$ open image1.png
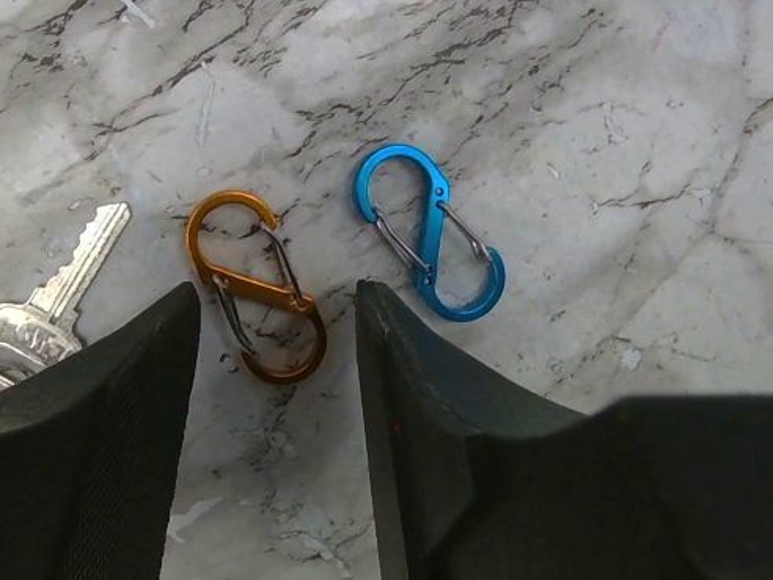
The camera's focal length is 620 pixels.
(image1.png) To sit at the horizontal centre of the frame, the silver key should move right.
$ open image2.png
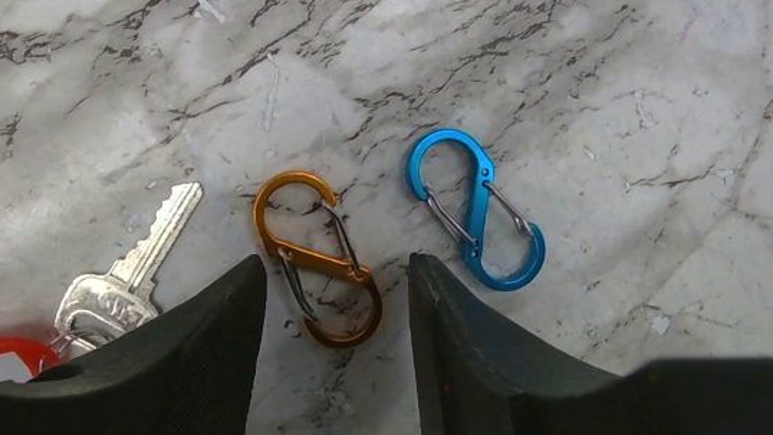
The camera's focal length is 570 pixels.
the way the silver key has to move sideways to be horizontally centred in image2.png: right.
